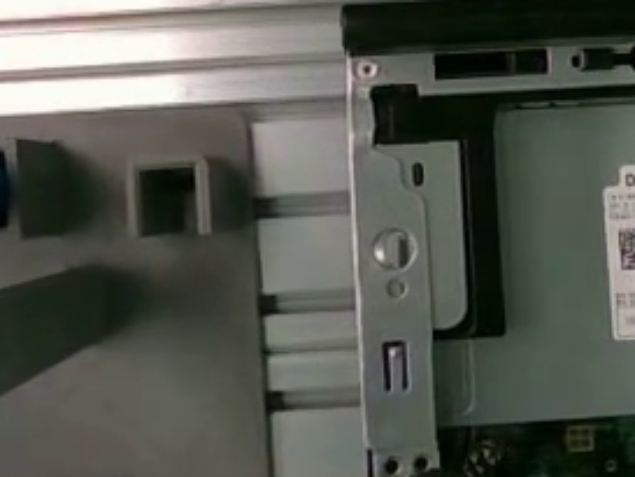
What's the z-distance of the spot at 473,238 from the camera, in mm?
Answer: 210 millimeters.
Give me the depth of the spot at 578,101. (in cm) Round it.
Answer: 22 centimeters.
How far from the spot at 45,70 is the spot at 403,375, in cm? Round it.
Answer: 24 centimeters.
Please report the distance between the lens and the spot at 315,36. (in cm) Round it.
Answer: 38 centimeters.
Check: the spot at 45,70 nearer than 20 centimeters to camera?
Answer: No.
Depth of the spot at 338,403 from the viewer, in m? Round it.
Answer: 0.39 meters.
